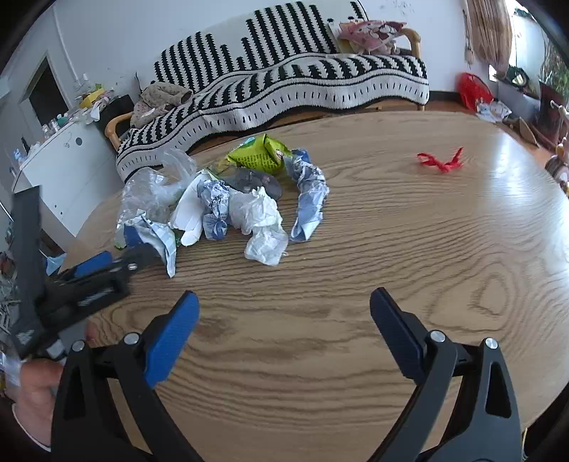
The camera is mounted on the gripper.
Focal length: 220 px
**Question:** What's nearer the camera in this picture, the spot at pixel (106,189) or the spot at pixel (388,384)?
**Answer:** the spot at pixel (388,384)

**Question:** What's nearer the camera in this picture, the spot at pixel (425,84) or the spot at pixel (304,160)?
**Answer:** the spot at pixel (304,160)

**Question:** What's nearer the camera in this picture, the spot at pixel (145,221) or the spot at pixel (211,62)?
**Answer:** the spot at pixel (145,221)

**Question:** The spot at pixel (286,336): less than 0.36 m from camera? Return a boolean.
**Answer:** true

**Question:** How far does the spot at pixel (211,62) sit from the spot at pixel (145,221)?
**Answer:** about 1.344 m

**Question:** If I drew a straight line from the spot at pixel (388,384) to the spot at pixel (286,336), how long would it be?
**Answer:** about 0.088 m

